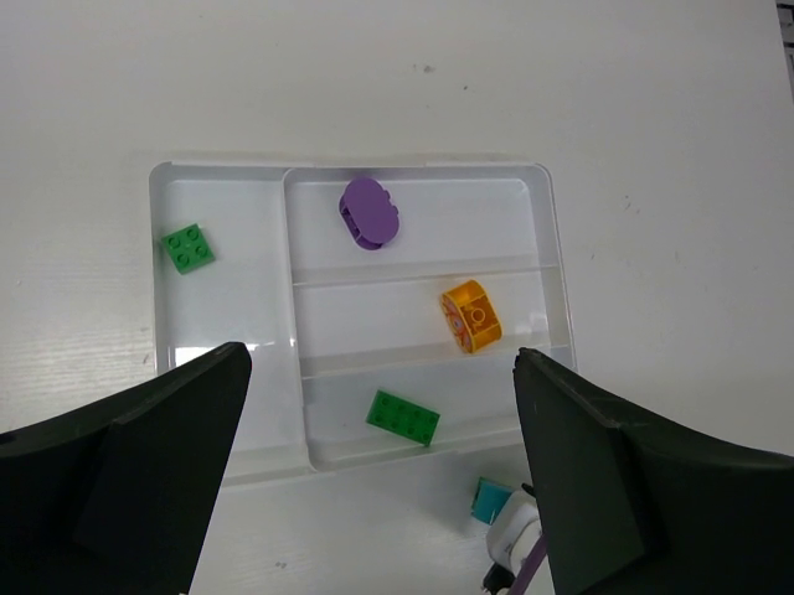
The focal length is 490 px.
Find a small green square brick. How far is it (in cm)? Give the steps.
Location: (189, 251)
Opposite edges: (179, 230), (197, 267)
Size in pixels = sqrt((197 - 179)^2 + (267 - 230)^2) = 41 px
Real size ≈ 3.4 cm
Depth = focal length * real size / size in pixels = 490 * 3.4 / 41 = 40.6 cm
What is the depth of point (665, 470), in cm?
6.5
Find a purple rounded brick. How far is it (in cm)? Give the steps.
Location: (367, 211)
Opposite edges: (352, 181), (385, 242)
Size in pixels = sqrt((385 - 352)^2 + (242 - 181)^2) = 69 px
Real size ≈ 6.3 cm
Depth = focal length * real size / size in pixels = 490 * 6.3 / 69 = 44.7 cm
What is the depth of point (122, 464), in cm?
8.3
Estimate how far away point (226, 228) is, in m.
0.439
